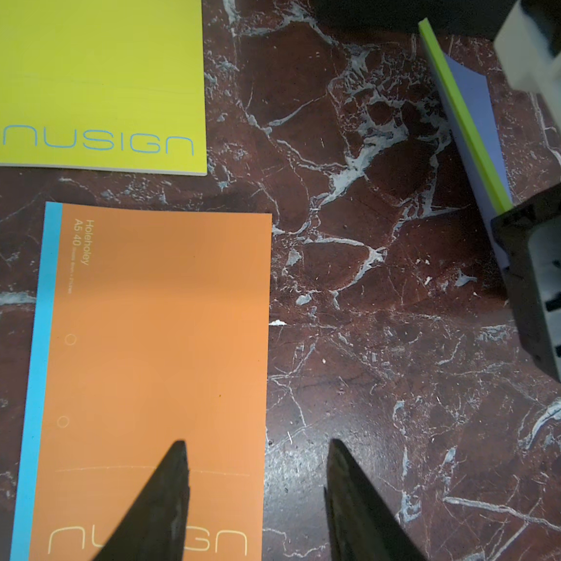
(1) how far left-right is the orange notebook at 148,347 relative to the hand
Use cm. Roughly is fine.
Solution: 7 cm left
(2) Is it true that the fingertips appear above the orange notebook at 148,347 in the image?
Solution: no
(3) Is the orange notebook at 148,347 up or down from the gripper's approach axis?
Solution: down
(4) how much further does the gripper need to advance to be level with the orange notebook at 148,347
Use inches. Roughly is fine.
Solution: ~4 in
